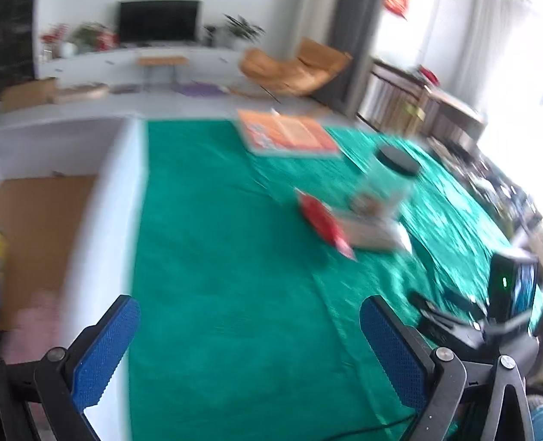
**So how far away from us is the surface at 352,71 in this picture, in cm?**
About 233.1 cm.

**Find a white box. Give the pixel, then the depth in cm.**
106,201, 18.8 cm

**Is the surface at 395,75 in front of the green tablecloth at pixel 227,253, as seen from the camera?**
No.

